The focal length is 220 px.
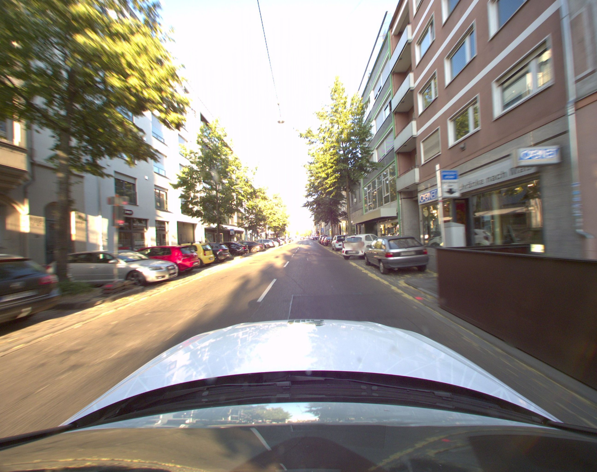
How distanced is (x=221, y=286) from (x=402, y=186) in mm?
13062

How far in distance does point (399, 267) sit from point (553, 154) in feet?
16.8

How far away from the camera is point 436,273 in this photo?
461cm

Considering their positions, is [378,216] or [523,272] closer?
[523,272]

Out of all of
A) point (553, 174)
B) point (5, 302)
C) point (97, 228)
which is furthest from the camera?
point (97, 228)

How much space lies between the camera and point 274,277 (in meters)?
8.41

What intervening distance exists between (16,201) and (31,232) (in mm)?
1353

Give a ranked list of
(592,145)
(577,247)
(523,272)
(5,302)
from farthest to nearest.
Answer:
1. (577,247)
2. (592,145)
3. (5,302)
4. (523,272)

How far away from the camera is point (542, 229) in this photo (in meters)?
6.49

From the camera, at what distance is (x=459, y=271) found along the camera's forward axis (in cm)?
393

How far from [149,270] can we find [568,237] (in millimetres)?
12886

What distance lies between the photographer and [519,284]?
2.79m

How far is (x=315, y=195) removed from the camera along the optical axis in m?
33.2

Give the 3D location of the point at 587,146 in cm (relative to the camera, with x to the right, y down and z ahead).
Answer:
(692, -211, 543)

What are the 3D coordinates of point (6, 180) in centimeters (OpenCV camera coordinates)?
(-1182, -212, 891)

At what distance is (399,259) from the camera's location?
25.9 ft

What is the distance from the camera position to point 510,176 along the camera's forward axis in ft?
23.9

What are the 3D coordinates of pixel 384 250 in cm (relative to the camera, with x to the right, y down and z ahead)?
(303, 56, 823)

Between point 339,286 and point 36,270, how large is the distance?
7.01 metres

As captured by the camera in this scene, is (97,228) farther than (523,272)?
Yes

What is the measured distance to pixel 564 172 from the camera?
5.91m

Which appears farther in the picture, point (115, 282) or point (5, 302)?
point (115, 282)

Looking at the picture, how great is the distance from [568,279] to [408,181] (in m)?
13.1
